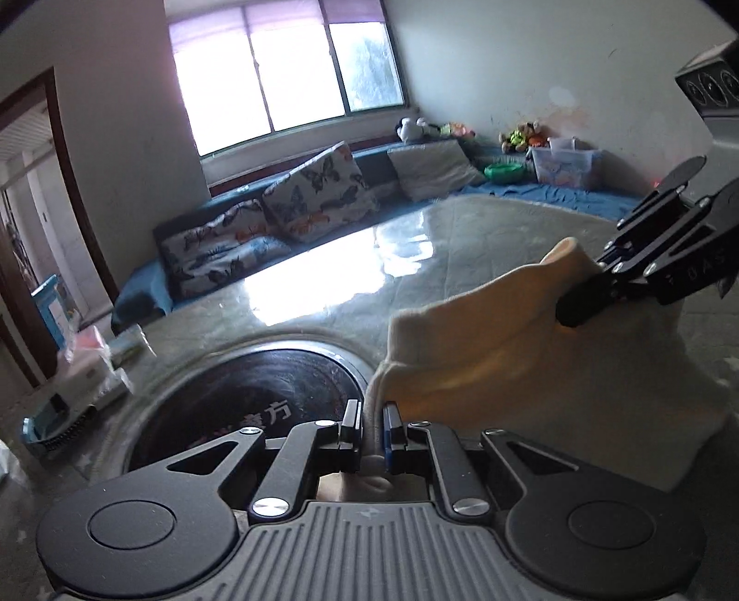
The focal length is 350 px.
| real distance point (378, 92) to point (617, 294) | 10.6 feet. |
| estimated depth of point (378, 92) | 8.5 feet. |
| point (450, 257) range from camera | 1.4 feet. |
| closest between point (594, 432) and point (293, 133) | Point (594, 432). |
| camera-to-point (617, 294) distance | 0.5 feet. |
